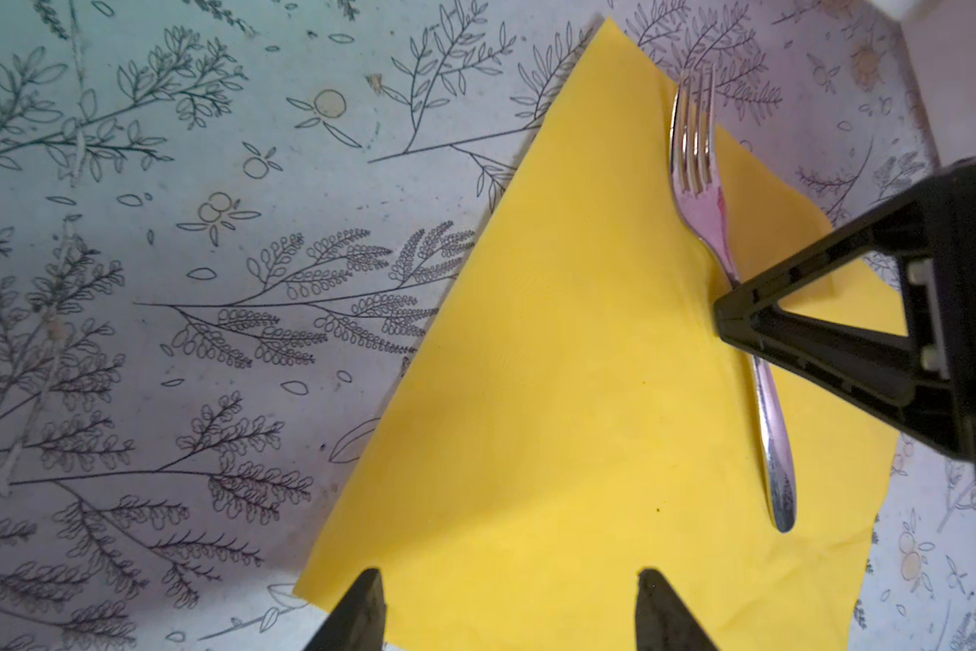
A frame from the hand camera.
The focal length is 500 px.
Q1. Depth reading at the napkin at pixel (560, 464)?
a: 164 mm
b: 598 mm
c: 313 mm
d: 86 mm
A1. a: 164 mm

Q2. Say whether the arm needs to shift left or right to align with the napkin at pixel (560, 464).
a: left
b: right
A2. b: right

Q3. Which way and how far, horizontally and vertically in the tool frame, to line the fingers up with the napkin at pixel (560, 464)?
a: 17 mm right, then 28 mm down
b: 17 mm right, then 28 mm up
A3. a: 17 mm right, then 28 mm down

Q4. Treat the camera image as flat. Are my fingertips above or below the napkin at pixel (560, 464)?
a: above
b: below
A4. b: below

